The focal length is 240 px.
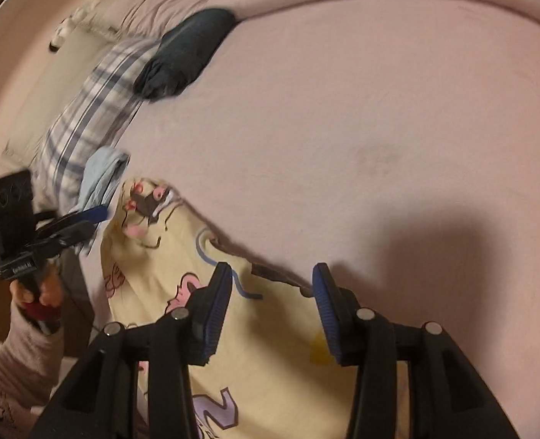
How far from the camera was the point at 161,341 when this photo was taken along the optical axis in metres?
0.063

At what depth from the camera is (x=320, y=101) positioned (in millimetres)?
202

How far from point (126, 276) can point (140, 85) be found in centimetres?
46.8

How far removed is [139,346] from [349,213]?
0.147 m

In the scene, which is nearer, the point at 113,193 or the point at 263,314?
the point at 263,314

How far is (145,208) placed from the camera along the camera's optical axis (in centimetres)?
24.6

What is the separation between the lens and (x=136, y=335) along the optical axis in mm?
69

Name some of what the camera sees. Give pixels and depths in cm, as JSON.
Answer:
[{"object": "light blue cloth", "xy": [99, 178], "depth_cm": 41.0}, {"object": "striped cloth", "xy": [92, 113], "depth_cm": 47.8}, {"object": "folded dark garment", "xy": [184, 54], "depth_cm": 35.4}]

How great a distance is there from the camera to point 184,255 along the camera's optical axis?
0.647ft

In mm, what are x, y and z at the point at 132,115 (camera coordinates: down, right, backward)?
(-297, -403, -551)

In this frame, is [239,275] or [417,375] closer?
[417,375]

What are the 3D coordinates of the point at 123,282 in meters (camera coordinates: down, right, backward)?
(0.074, -0.169, -0.226)

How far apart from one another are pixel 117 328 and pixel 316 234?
0.452 feet

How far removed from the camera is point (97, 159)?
1.472 ft

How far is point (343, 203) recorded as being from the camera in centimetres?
16.3

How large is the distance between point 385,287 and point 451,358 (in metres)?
0.082

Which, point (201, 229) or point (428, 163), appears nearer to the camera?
point (428, 163)

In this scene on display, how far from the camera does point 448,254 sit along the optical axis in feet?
0.373
